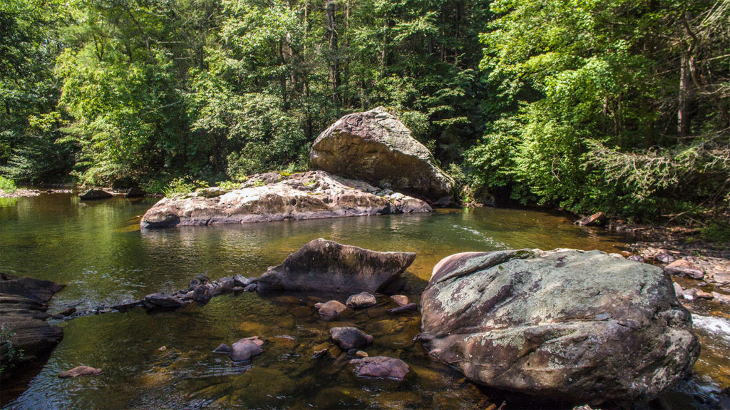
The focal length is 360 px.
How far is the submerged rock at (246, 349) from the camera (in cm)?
424.2
